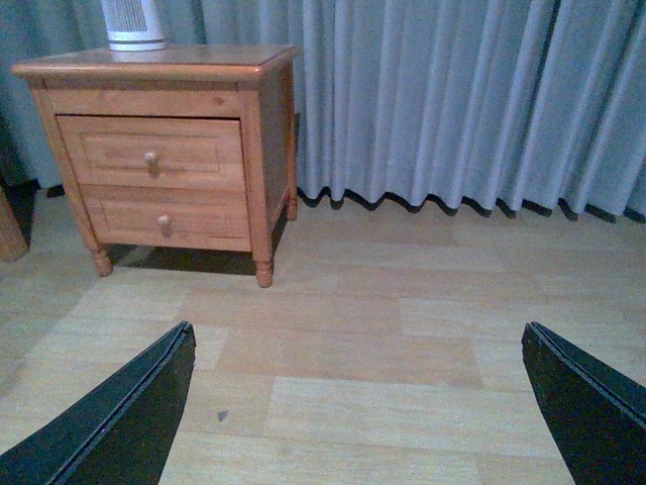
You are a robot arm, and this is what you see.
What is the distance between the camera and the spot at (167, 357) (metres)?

Depth: 0.086 metres.

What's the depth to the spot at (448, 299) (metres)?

Depth: 0.963 metres.

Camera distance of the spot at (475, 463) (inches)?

About 24.1 inches.

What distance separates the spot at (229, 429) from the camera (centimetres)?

66.0 centimetres or so.

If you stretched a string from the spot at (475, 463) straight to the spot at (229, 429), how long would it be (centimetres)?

My estimate is 39.3 centimetres.

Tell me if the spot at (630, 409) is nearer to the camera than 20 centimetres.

yes

